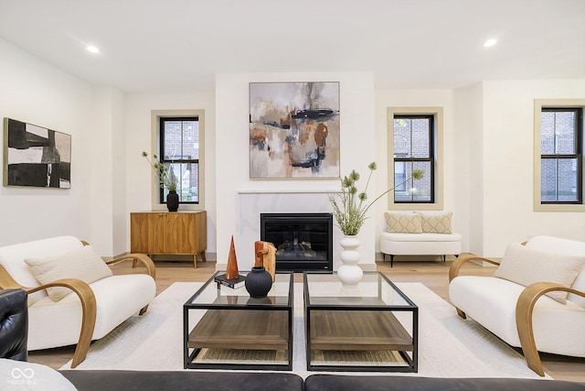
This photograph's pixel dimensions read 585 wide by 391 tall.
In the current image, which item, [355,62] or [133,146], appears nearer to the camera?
[355,62]

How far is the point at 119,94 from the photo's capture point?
5.08 meters

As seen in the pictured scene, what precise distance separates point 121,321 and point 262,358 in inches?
43.4

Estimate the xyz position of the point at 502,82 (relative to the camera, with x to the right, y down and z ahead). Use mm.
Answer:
(3257, -1746, 4742)

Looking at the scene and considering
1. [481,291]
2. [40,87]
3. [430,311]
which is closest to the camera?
[481,291]

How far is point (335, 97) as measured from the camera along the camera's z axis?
438 cm

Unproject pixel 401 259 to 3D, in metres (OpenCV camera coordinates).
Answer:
(1.81, 1.06, 5.05)

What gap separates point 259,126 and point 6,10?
9.18 ft

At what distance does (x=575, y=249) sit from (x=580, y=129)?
3.85 metres

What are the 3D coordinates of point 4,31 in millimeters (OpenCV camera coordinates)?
(-3092, -1755, 3275)

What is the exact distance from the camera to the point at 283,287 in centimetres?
239

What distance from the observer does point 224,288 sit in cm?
233

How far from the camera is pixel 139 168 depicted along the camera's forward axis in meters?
5.27

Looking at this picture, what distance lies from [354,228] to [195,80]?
3.59 m

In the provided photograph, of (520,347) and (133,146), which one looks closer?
(520,347)

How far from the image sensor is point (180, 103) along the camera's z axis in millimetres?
5266

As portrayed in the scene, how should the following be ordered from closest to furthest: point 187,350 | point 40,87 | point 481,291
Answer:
point 187,350
point 481,291
point 40,87

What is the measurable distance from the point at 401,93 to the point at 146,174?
456 cm

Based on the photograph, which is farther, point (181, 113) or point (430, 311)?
point (181, 113)

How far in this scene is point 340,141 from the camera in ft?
14.4

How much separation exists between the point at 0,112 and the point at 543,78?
7.26 metres

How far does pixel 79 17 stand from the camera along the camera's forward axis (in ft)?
9.87

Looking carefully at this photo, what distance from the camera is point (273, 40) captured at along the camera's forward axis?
349 centimetres
